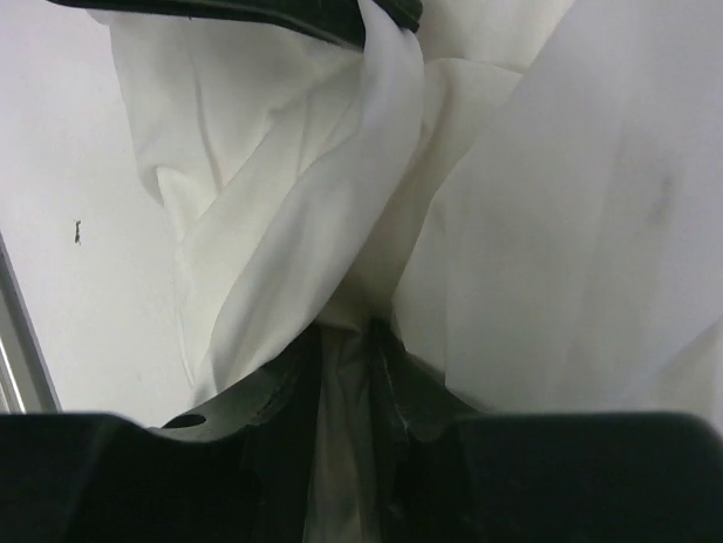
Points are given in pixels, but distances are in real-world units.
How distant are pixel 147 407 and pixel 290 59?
0.165 metres

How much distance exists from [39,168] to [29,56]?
5.9 cm

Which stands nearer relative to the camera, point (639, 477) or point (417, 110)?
point (639, 477)

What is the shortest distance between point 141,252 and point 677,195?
202mm

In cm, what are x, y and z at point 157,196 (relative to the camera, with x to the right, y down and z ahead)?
(-8.7, -3.2, 19.6)

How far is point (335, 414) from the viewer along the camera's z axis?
0.133 metres

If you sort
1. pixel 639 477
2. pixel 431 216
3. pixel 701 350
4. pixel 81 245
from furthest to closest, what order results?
1. pixel 81 245
2. pixel 431 216
3. pixel 701 350
4. pixel 639 477

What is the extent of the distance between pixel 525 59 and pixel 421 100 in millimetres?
30

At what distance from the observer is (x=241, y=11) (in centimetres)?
9.4

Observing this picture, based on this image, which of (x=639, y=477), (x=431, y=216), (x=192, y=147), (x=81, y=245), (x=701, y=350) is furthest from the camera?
(x=81, y=245)

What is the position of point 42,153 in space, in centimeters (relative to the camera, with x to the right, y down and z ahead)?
(-17.1, -6.3, 24.5)

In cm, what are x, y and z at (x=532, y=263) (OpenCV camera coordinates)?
(4.6, -0.2, 12.5)

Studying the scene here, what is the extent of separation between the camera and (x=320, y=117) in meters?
0.148

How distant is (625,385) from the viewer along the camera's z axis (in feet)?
0.386

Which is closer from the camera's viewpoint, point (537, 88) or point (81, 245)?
point (537, 88)

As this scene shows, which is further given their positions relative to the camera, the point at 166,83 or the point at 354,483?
the point at 166,83

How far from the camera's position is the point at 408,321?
13.7 centimetres

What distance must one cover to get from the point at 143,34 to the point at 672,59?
186 millimetres

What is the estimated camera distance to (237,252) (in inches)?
6.36

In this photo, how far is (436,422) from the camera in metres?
0.072

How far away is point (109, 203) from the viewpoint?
218 mm

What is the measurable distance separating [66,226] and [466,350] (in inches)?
8.54

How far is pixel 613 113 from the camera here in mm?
115
